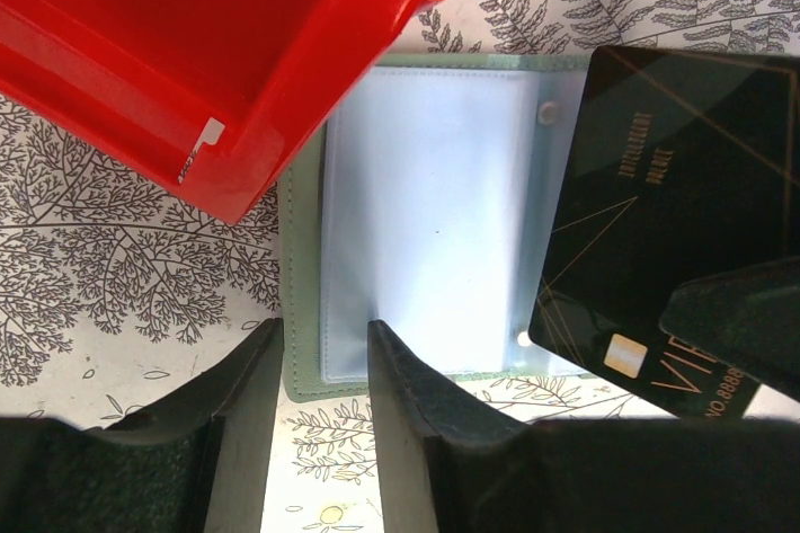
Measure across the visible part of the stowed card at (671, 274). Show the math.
True span ≈ 8.2 cm
Opposite edges: (644, 397), (721, 55)
Span in the image = √((721 − 644)² + (397 − 55)²) = 351 px
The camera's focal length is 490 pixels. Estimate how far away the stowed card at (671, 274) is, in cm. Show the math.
Depth = focal length × true span / span in the image = 490 × 8.2 / 351 = 11.4 cm
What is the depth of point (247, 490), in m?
0.091
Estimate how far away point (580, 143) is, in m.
0.128
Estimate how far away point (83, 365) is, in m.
0.144
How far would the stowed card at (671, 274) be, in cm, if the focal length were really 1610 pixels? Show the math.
Depth = focal length × true span / span in the image = 1610 × 8.2 / 351 = 37.6 cm
